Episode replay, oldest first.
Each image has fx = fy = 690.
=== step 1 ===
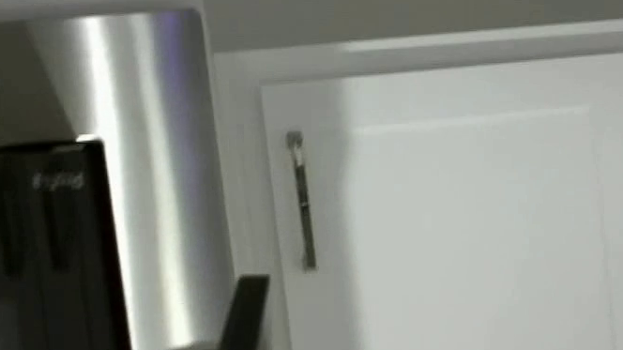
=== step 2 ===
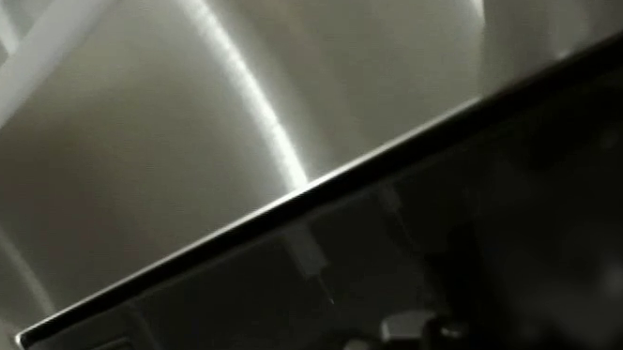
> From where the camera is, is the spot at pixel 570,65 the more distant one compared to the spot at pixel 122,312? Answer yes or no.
no
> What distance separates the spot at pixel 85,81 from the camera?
roughly 229 millimeters
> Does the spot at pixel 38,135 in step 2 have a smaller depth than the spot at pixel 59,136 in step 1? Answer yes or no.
yes
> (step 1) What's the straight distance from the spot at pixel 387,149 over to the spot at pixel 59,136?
roughly 404 millimeters
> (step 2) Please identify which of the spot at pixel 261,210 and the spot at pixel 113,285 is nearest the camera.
the spot at pixel 261,210
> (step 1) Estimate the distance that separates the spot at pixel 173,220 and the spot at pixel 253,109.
roughly 323 millimeters
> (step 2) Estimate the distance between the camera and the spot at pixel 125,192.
roughly 237 millimeters
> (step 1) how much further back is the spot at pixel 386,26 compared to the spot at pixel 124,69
roughly 700 millimeters
